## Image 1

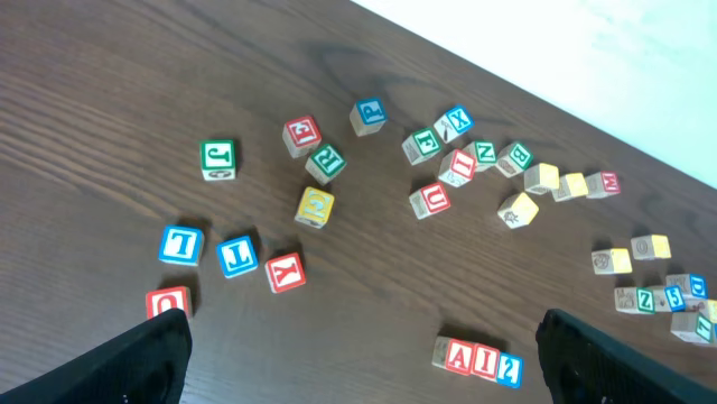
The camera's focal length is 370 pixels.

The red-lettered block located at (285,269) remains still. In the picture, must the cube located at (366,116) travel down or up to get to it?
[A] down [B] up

[A]

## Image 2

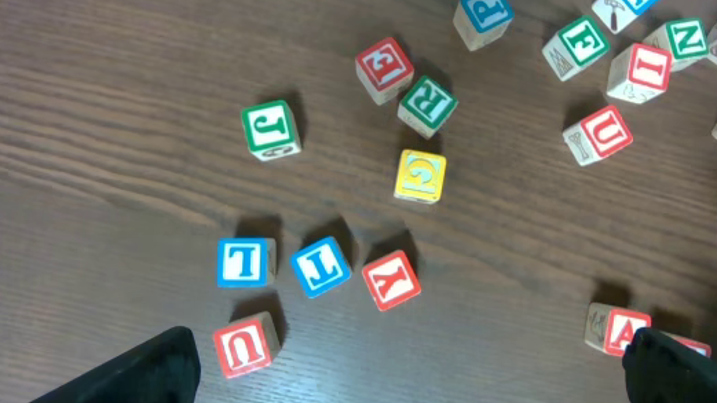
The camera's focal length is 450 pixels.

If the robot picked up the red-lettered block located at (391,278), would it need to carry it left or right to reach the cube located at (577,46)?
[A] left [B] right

[B]

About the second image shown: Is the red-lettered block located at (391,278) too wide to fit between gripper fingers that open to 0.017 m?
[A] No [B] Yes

[B]

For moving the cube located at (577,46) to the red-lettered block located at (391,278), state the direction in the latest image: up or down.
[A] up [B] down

[B]

